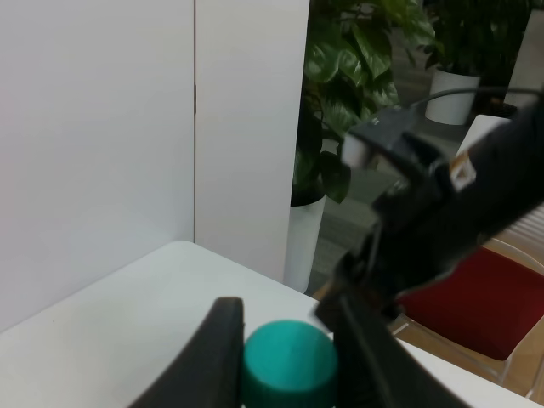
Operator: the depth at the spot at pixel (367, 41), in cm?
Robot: 133.3 centimetres
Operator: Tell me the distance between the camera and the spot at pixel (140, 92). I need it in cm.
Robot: 66.0 centimetres
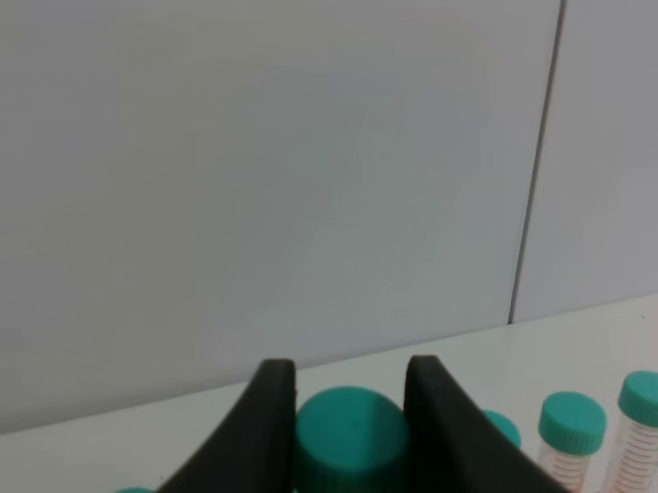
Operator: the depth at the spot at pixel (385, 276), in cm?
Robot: 40.8 centimetres
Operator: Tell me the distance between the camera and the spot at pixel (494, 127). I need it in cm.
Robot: 39.6 centimetres
